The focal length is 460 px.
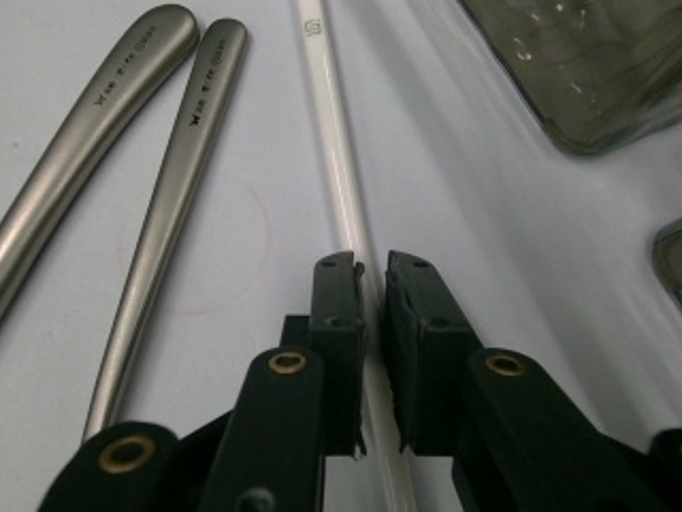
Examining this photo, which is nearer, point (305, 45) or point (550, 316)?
point (550, 316)

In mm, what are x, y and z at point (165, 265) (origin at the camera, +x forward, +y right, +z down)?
(113, -44, 2)

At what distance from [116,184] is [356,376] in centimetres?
8.8

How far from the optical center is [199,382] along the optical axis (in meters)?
0.10

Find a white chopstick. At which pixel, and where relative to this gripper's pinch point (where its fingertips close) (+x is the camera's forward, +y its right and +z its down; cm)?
(331,137), offset (1.2, -0.7, -3.8)

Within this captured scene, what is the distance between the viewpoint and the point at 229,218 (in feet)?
0.39

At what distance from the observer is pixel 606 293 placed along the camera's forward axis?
112 mm

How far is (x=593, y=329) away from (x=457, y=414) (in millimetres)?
56

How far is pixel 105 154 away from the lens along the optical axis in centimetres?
12.3

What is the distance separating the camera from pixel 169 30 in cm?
13.0

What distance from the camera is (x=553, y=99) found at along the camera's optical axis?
11.7 centimetres

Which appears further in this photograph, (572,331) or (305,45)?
(305,45)

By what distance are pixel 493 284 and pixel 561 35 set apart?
5.9cm

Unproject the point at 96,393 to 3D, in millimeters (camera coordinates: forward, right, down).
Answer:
(104, -56, 32)

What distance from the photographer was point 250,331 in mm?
109

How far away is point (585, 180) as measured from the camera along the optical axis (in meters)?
0.12
